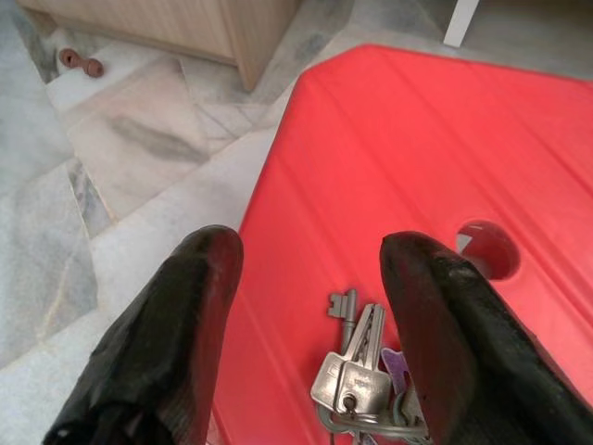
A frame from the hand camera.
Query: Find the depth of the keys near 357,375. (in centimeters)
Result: Roughly 16.5 cm.
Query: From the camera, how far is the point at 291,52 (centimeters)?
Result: About 85.5 cm.
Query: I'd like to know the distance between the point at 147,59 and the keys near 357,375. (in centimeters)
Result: Just about 92.0 cm.
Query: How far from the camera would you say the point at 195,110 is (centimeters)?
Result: Estimated at 81.5 cm.
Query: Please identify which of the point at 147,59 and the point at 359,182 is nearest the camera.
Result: The point at 359,182 is the nearer one.
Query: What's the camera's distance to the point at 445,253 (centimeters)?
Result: The point at 445,253 sits about 7.6 cm away.
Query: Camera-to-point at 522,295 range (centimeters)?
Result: Looks like 17.9 cm.
